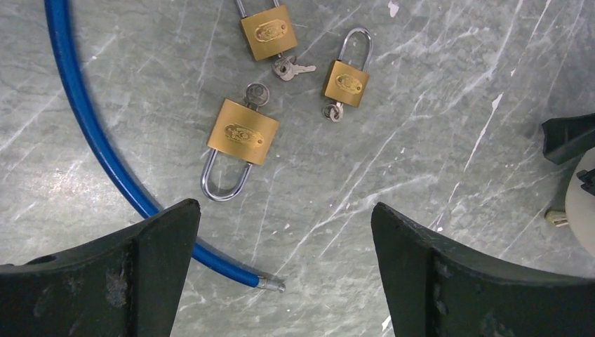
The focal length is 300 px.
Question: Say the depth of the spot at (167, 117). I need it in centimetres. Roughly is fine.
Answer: 23

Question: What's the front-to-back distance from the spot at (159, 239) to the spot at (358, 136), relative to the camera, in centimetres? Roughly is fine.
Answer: 19

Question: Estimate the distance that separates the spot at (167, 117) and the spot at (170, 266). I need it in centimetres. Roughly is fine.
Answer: 15

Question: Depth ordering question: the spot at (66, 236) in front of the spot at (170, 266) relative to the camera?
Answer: no

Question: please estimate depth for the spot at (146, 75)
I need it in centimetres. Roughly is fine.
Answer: 22

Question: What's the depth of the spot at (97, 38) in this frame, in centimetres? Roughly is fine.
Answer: 20

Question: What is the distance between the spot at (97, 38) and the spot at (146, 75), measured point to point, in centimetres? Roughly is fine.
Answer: 4

